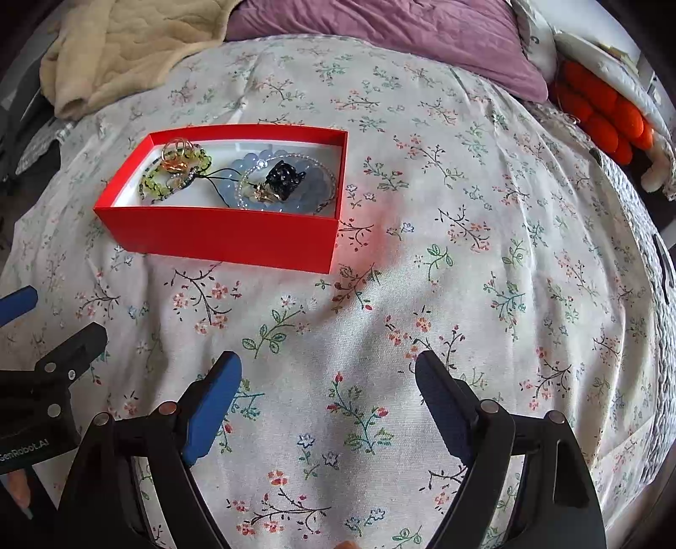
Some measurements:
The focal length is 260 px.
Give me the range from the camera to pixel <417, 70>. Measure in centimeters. 28.3 centimeters
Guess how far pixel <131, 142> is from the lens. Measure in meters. 0.232 meters
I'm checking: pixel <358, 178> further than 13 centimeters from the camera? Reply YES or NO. YES
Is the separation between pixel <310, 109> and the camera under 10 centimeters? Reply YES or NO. NO
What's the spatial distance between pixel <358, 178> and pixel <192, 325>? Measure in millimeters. 184 millimeters
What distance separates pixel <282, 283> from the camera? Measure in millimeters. 170 millimeters
